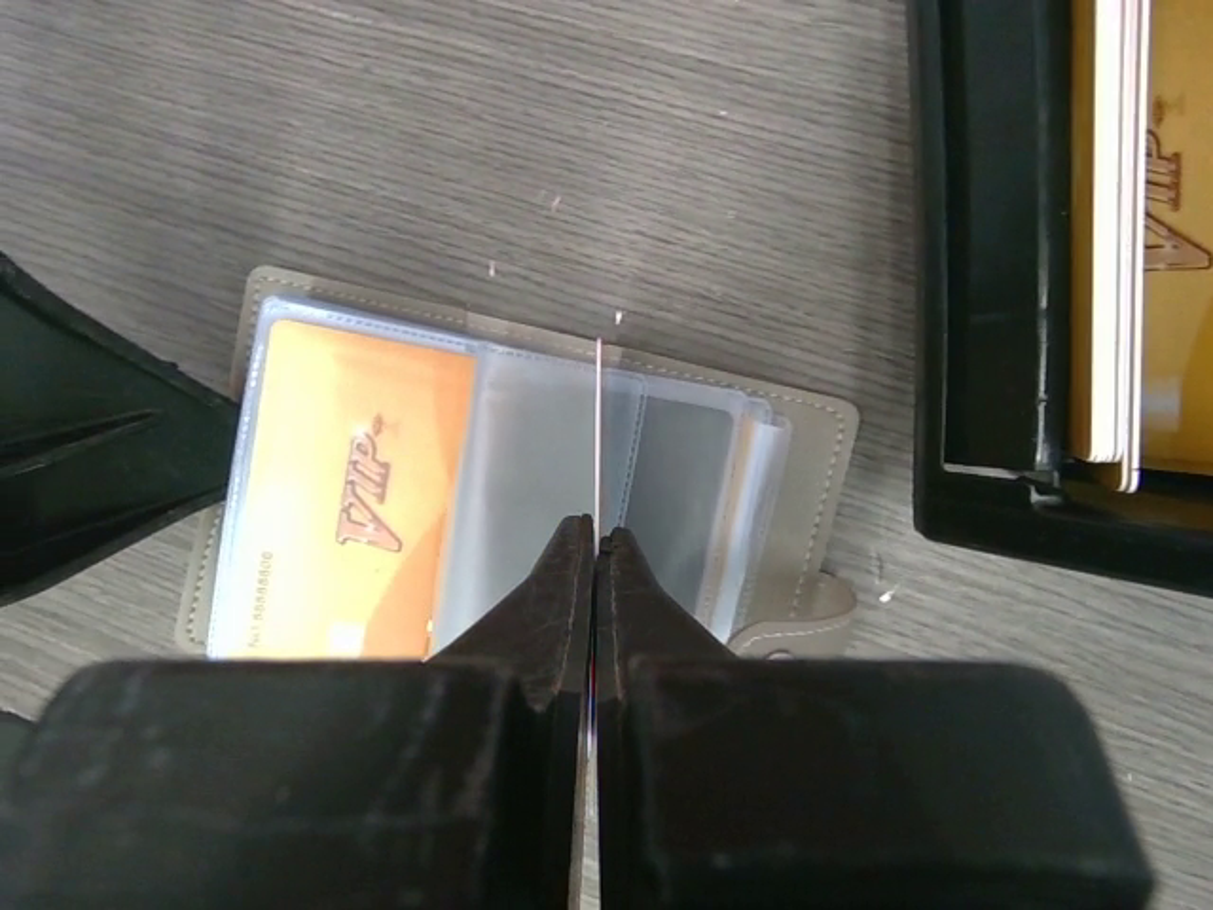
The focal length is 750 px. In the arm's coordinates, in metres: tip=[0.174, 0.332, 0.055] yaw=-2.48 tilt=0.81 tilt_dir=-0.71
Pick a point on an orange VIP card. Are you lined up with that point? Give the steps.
Orange VIP card: pixel (361, 431)
Going straight down, the gripper lands at: (621, 520)
Error right in the picture ~ -0.062 m
Error up in the picture ~ 0.020 m
Picture right, in the arm's axes = (cos(yaw), sin(yaw)) = (cos(-2.48), sin(-2.48)) = (-0.789, -0.614)
Picture up, in the arm's axes = (-sin(yaw), cos(yaw)) = (0.614, -0.789)
Move = error right * picture right + error up * picture up = -0.062 * (-0.789, -0.614) + 0.020 * (0.614, -0.789) = (0.061, 0.022) m
New position = tip + move = (0.174, 0.332) + (0.061, 0.022) = (0.235, 0.354) m
Distance to move = sqrt(0.061**2 + 0.022**2) = 0.065 m
Lined up (within 0.02 m)? 0.065 >= 0.02, so no
